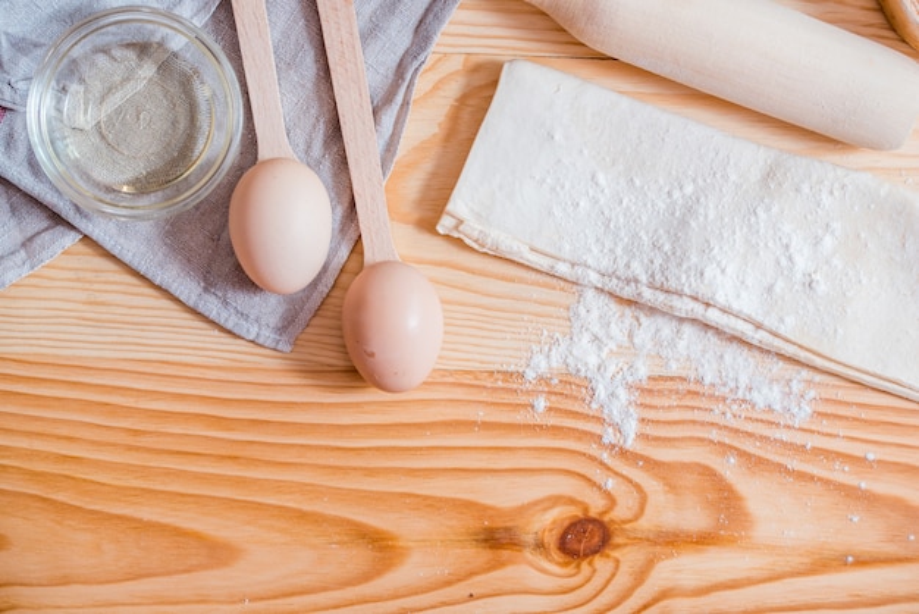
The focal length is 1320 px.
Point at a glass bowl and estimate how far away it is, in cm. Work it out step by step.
Position in the image: (135, 113)
Opposite edges: (28, 99), (241, 128)
Span in pixels = √((241 − 28)² + (128 − 99)²) = 215 px
Physical span ≈ 9.2 cm
Depth = focal length × physical span ÷ span in pixels = 1320 × 9.2 ÷ 215 = 56.5 cm
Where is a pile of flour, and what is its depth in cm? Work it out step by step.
Position in the image: (667, 347)
Opposite edges: (535, 347), (811, 385)
Span in pixels = √((811 − 535)² + (385 − 347)²) = 279 px
Physical span ≈ 12.1 cm
Depth = focal length × physical span ÷ span in pixels = 1320 × 12.1 ÷ 279 = 57.2 cm
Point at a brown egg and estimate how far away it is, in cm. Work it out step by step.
Position in the image: (281, 225)
Opposite edges: (276, 157), (285, 293)
Span in pixels = √((285 − 276)² + (293 − 157)²) = 136 px
Physical span ≈ 5.5 cm
Depth = focal length × physical span ÷ span in pixels = 1320 × 5.5 ÷ 136 = 53.4 cm
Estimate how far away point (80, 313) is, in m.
0.57
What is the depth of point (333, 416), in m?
0.57
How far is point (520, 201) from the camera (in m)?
0.57
